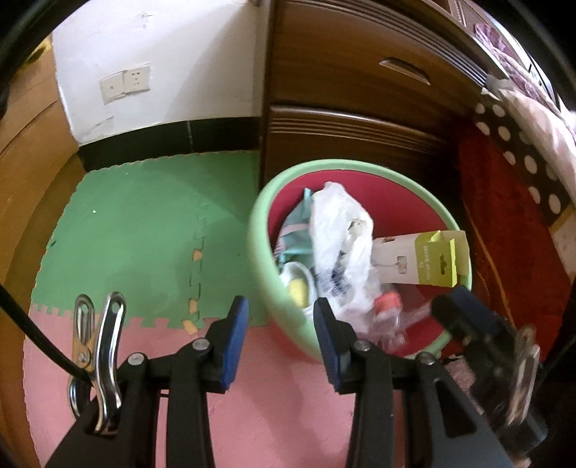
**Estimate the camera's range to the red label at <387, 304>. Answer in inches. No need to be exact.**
8 inches

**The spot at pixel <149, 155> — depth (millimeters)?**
632 millimeters

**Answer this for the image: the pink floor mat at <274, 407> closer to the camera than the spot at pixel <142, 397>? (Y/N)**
N

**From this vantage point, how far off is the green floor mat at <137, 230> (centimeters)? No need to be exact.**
47 centimeters

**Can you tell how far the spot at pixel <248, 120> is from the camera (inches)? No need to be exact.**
24 inches

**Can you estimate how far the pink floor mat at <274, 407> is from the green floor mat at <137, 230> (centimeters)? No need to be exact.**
49 centimeters

